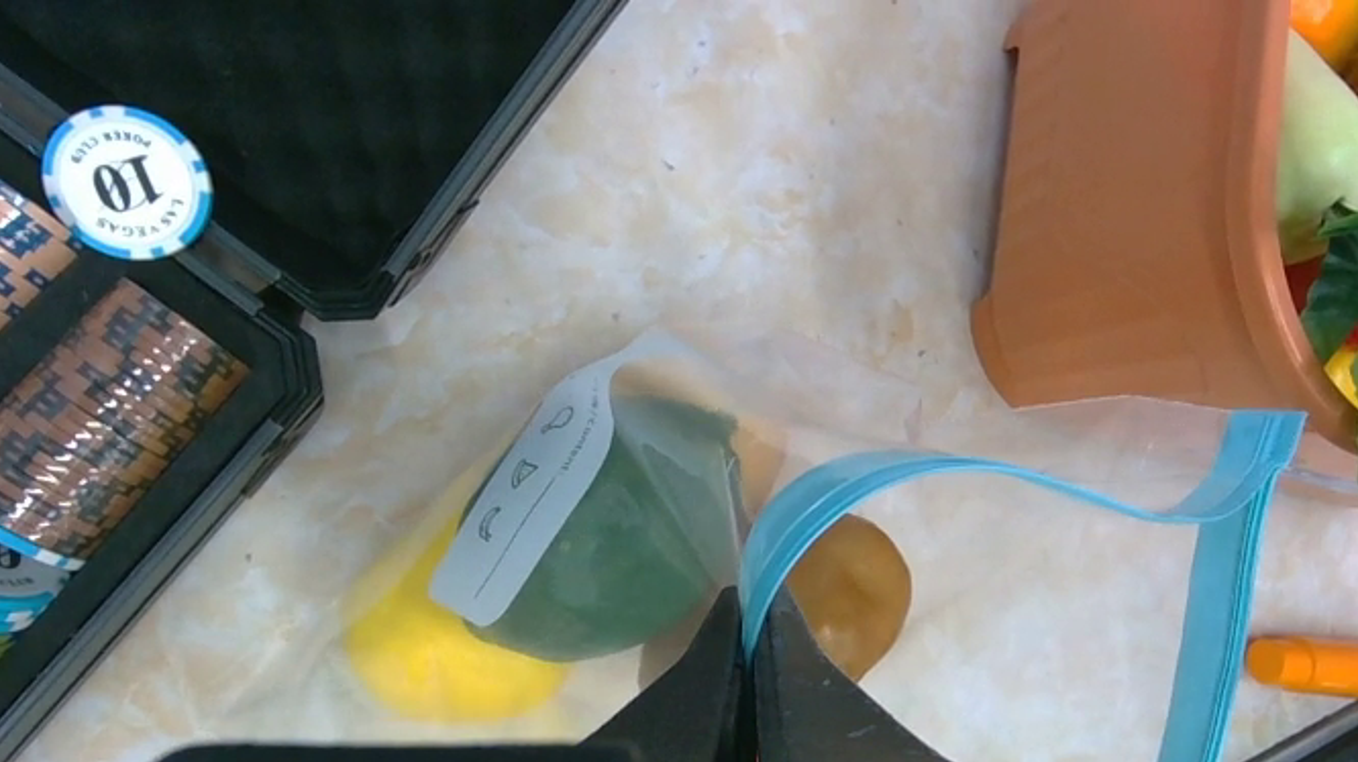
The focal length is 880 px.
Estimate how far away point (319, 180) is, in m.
0.26
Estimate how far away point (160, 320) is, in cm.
23.3
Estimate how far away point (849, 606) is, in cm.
26.0
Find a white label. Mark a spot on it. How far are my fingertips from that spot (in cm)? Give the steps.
Where the fingertips would meet: at (756, 604), depth ≈ 14.9 cm
White label: at (121, 168), depth ≈ 23.6 cm
Ahead = object depth - fingertip depth = 23.6 - 14.9 = 8.7 cm
Right of the fingertips ≈ -17.2 cm
Down from the fingertips ≈ -10.6 cm
Total distance = √(ahead² + right² + down²) = √(8.7² + (-17.2)² + (-10.6)²) = 22.0 cm
